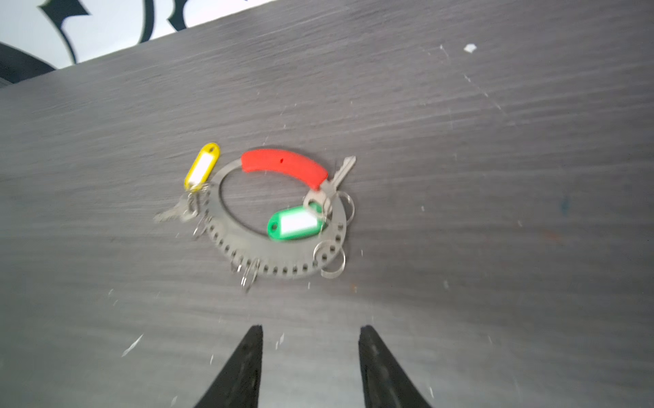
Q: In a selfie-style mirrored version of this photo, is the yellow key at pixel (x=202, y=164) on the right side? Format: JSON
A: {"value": "yes"}
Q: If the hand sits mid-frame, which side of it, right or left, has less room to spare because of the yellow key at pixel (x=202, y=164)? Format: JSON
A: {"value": "left"}
